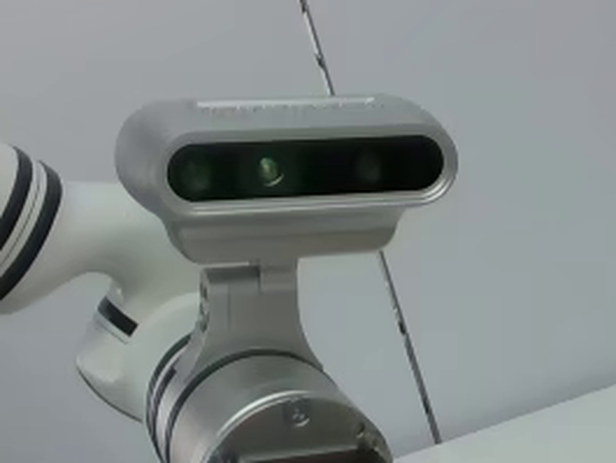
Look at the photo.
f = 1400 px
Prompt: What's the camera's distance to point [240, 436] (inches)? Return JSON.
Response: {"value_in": 15.9}

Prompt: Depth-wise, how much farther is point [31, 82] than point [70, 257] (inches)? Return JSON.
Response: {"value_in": 11.7}

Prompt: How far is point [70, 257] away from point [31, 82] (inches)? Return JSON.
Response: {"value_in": 12.6}

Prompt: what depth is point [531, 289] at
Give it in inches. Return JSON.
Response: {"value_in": 33.5}

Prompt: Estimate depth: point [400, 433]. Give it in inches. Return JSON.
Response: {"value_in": 33.6}

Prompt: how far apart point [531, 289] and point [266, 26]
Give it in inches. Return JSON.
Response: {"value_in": 8.7}

